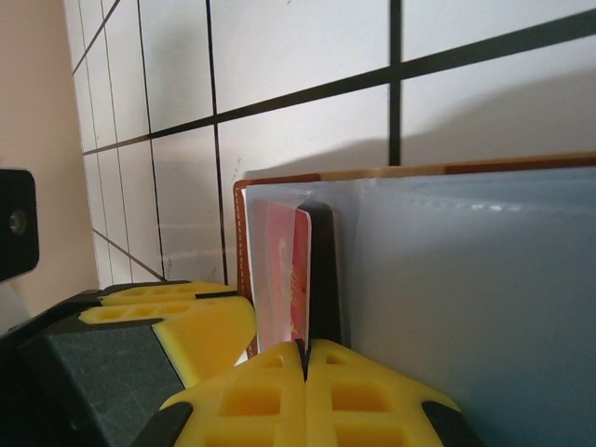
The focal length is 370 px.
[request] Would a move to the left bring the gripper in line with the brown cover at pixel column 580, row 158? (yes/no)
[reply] no
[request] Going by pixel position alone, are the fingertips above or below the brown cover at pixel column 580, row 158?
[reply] below
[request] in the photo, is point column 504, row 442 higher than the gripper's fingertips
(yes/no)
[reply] no
